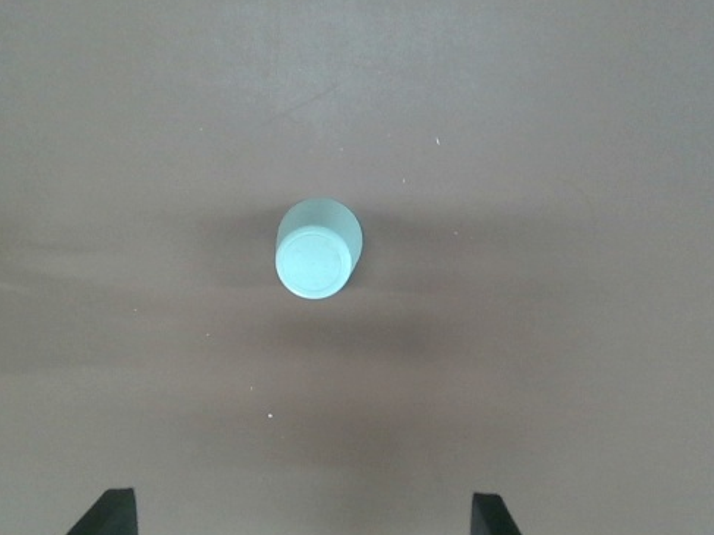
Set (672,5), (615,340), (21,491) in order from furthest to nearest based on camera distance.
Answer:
1. (21,491)
2. (615,340)
3. (672,5)

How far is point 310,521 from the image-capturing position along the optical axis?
22.74 inches

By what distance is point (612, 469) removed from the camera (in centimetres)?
56.1

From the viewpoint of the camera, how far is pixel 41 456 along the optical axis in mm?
559

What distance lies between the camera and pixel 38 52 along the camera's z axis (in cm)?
46.4

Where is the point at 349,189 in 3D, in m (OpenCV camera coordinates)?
(-0.007, -0.066, 0.492)

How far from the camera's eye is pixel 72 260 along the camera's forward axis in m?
0.508

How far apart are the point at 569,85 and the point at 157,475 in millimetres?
530

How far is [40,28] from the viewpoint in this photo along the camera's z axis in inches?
18.10

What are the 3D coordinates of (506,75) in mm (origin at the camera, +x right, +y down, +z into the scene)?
(121, -155, 468)

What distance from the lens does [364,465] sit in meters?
0.560

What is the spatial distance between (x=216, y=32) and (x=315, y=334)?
0.882 ft

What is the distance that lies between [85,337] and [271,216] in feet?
0.706

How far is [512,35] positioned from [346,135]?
152 mm

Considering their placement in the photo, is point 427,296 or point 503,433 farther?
point 503,433

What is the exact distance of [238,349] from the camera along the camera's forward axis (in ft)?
1.737

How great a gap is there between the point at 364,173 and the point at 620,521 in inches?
17.50

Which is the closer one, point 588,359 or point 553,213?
point 553,213

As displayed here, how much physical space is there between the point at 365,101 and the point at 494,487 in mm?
394

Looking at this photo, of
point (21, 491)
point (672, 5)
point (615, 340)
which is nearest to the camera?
point (672, 5)

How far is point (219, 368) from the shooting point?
0.534 m

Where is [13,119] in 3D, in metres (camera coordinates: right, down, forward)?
(-0.290, -0.125, 0.477)

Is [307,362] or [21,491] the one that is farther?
[21,491]
